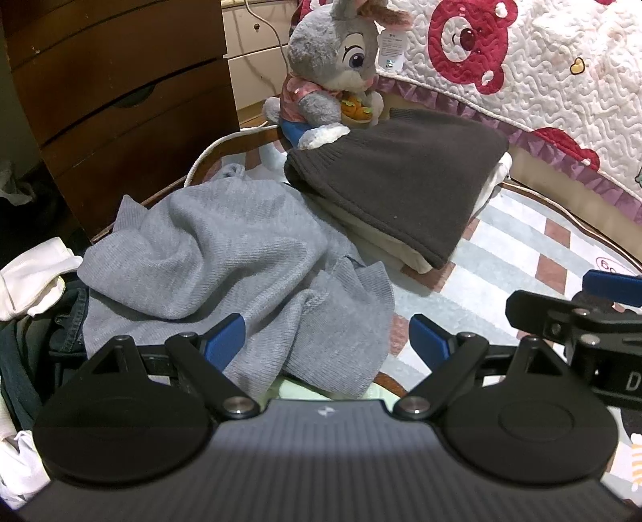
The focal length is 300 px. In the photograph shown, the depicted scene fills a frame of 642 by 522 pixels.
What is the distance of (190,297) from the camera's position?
28.0 centimetres

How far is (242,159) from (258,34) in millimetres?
427

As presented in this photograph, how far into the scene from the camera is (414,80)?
63.6 cm

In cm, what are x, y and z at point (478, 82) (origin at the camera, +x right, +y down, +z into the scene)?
(34.5, -36.9, 52.4)

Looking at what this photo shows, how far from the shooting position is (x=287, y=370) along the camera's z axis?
0.253 m

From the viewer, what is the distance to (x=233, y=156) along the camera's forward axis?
0.528m

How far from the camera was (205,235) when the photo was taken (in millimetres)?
299

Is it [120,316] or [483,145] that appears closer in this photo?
[120,316]

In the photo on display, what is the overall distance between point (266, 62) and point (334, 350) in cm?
80.0

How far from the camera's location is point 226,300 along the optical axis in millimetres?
286

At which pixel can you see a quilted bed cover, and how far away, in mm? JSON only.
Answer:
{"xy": [542, 80], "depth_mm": 423}

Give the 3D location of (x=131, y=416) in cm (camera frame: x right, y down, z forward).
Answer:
(-4.2, 3.7, 4.7)

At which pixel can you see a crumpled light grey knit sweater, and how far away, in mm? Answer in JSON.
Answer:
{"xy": [225, 257], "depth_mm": 275}

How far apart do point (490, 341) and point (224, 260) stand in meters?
0.353

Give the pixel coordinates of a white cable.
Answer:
(205, 151)

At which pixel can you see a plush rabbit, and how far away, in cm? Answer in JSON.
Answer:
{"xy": [337, 68], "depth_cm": 50.4}

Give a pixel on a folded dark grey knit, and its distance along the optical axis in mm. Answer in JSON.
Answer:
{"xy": [401, 181], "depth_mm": 397}

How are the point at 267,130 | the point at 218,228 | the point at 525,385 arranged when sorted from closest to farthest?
the point at 525,385 < the point at 218,228 < the point at 267,130

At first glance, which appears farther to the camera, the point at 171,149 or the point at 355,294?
the point at 171,149

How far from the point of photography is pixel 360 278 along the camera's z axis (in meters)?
0.397

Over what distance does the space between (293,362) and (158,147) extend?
0.405 metres

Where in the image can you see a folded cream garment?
(401, 249)

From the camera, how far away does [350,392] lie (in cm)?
24.9
